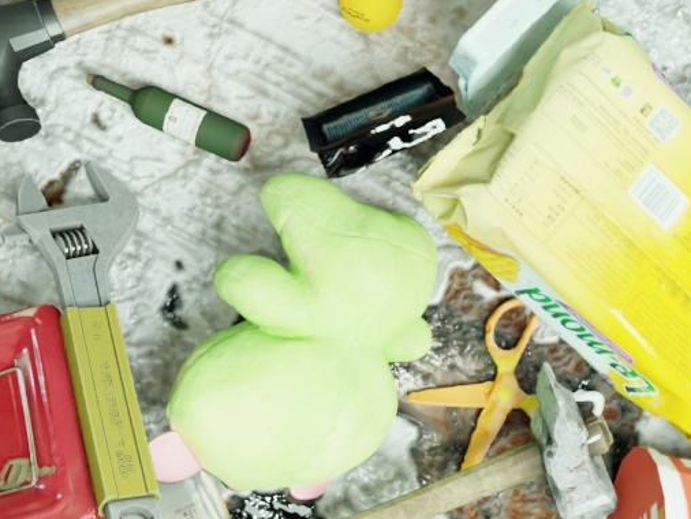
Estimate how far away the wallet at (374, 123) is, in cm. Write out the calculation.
Edge pixels: (312, 151), (452, 92)
True size across the view: about 9.1 cm
Apparent size = sqrt((452 - 312)^2 + (151 - 92)^2) = 152 px
Focal length: about 1250 px
Distance = focal length * true size / apparent size = 1250 * 9.1 / 152 = 74.8 cm
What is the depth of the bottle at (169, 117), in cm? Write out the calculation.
Edge pixels: (87, 78), (248, 148)
True size across the view: about 10.9 cm
Apparent size = sqrt((248 - 87)^2 + (148 - 78)^2) = 176 px
Distance = focal length * true size / apparent size = 1250 * 10.9 / 176 = 77.4 cm
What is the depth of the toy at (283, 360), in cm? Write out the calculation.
Edge pixels: (337, 186), (229, 488)
True size across the view: about 18.7 cm
Apparent size = sqrt((337 - 229)^2 + (488 - 186)^2) = 321 px
Distance = focal length * true size / apparent size = 1250 * 18.7 / 321 = 72.8 cm
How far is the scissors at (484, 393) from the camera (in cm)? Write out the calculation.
Edge pixels: (412, 404), (518, 301)
True size across the view: about 9.3 cm
Apparent size = sqrt((518 - 412)^2 + (404 - 301)^2) = 148 px
Distance = focal length * true size / apparent size = 1250 * 9.3 / 148 = 78.5 cm
